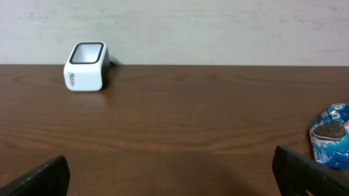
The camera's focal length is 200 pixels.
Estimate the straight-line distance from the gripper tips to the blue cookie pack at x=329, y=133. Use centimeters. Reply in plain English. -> The gap from the gripper tips to the blue cookie pack at x=329, y=133 is around 32.3cm.
